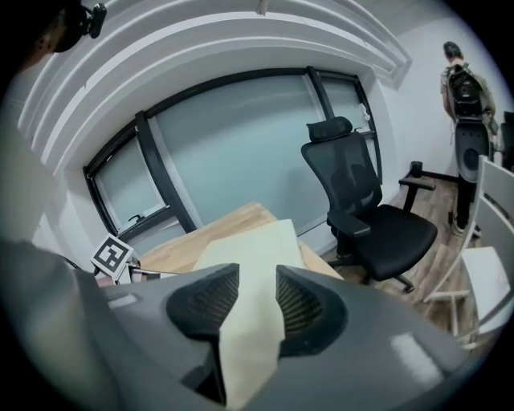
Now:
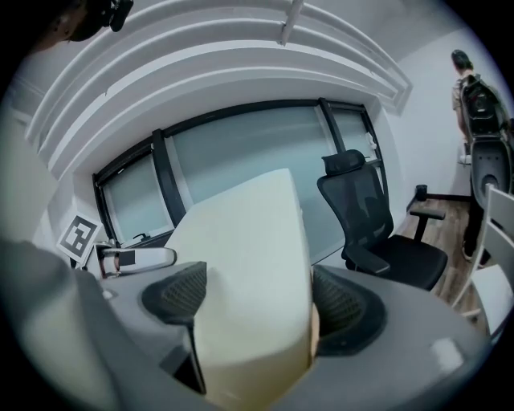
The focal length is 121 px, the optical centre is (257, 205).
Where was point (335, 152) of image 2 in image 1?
[323, 120]
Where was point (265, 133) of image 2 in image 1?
[249, 103]
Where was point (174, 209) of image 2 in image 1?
[163, 186]
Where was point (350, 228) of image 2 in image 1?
[335, 195]
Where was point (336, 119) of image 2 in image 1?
[326, 88]
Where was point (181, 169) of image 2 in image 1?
[167, 147]
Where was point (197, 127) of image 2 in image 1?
[179, 103]
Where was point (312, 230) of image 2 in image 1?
[301, 200]
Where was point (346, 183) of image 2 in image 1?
[332, 150]
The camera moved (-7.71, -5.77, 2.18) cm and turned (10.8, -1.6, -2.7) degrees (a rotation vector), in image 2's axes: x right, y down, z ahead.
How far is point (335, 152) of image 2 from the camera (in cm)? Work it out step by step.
In image 1: (323, 120)
Lens distortion: too large to triangulate
Depth ≈ 114.4 cm
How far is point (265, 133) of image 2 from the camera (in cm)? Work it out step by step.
In image 1: (249, 103)
Lens distortion: too large to triangulate
Depth ≈ 102.0 cm
